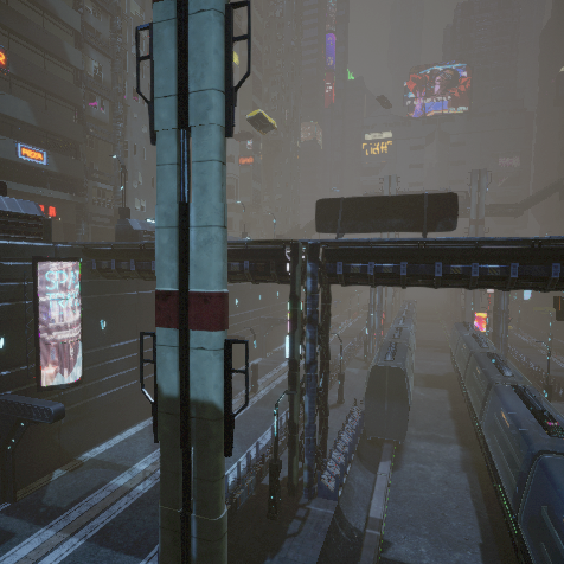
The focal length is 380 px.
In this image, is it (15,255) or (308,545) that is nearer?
(308,545)

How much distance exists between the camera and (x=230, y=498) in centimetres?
1596

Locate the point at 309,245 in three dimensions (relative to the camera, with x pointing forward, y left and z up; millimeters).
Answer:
(17061, -1271, 1598)

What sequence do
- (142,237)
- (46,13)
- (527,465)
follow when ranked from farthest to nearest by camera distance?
(46,13) > (142,237) > (527,465)

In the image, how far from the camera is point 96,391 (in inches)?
883

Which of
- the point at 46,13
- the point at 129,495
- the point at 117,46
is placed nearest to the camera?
the point at 129,495

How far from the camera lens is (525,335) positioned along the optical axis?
62280 millimetres

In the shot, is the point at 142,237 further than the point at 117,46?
No

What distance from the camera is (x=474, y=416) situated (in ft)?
78.0

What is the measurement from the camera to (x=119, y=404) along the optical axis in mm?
24400

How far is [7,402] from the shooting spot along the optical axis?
16675 millimetres

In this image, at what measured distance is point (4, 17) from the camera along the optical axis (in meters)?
26.8

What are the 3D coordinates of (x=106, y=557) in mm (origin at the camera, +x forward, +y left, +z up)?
(13958, 6571, -10329)

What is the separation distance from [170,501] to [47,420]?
800 centimetres

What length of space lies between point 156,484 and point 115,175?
97.8 ft

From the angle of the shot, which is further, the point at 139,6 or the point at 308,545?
the point at 139,6

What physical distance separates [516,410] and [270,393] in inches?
731

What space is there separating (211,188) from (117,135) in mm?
33250

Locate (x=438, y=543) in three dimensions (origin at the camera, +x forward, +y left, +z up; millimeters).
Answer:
(16212, -6921, -11503)

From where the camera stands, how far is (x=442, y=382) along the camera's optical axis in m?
39.9

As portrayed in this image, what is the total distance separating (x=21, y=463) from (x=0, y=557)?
520 cm

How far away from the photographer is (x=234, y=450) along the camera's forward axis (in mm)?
22241

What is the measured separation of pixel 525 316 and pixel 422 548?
75.9 metres
